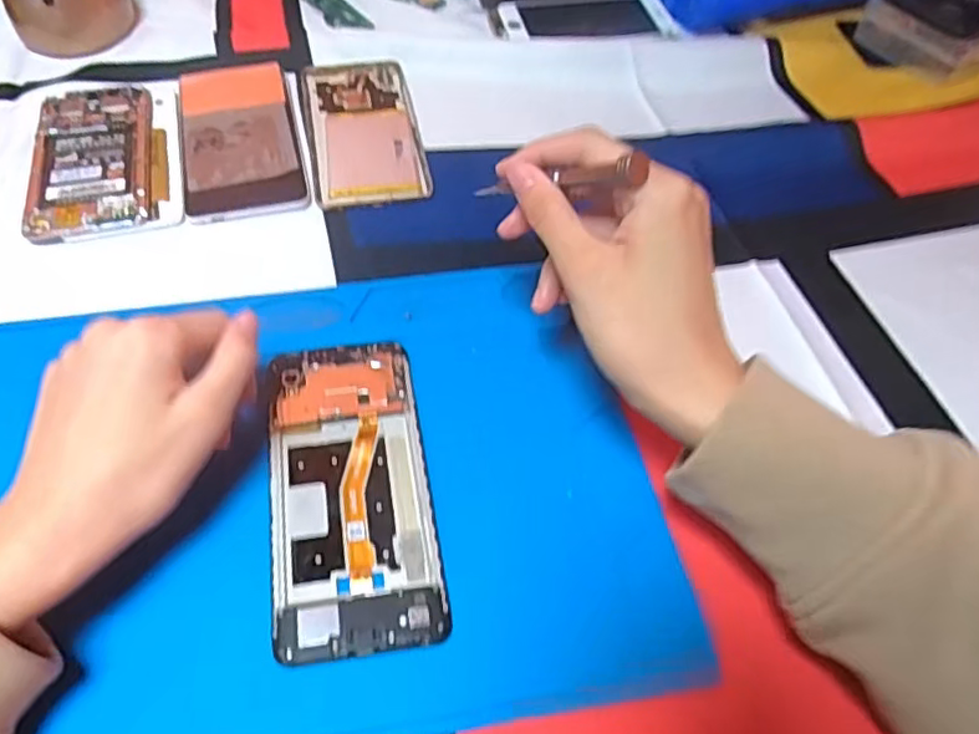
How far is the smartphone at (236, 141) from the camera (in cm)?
48.0
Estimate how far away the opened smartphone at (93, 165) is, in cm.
46.6
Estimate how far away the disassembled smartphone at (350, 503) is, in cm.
32.9
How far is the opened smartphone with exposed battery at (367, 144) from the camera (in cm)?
49.5
